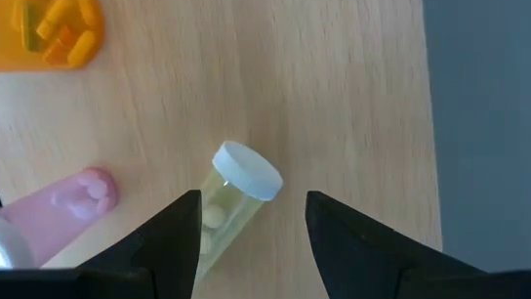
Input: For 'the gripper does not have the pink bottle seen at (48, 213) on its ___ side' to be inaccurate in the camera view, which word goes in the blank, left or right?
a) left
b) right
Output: a
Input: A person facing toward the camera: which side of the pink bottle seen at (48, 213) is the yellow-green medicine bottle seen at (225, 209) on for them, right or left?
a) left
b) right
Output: a
